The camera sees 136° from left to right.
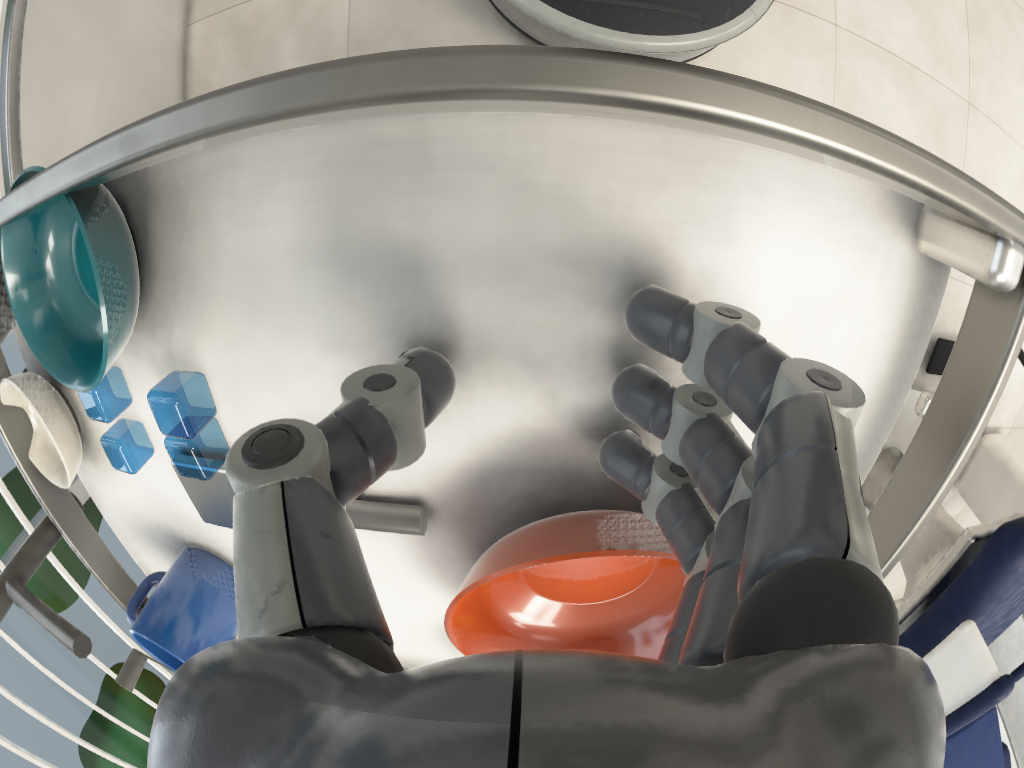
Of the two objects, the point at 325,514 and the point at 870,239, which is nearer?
the point at 325,514

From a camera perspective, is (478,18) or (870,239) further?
(478,18)

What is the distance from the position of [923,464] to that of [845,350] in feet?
0.262

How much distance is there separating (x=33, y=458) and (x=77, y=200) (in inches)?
11.54

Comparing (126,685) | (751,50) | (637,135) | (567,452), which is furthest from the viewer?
(751,50)

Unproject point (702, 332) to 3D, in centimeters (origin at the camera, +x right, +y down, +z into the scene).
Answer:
(5.5, -1.5, 11.5)

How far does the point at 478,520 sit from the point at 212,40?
53.57 inches

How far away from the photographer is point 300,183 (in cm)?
13.8

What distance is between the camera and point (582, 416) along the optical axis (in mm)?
182

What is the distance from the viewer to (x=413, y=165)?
134 mm

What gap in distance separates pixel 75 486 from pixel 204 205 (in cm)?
104.5

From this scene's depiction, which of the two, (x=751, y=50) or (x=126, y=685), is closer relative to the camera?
(x=126, y=685)

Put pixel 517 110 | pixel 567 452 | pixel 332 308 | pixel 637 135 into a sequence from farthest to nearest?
pixel 567 452 > pixel 332 308 > pixel 637 135 > pixel 517 110

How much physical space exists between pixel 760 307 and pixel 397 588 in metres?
0.268

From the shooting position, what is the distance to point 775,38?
0.657 m

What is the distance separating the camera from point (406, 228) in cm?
14.6

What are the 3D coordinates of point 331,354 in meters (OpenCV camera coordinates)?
(-0.077, -0.013, 0.174)

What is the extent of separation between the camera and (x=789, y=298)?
0.148 m

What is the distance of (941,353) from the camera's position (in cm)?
97.2

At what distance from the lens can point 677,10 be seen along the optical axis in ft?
1.619

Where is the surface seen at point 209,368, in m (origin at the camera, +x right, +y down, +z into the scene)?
(-0.154, -0.008, 0.182)

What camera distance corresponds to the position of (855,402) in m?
0.073
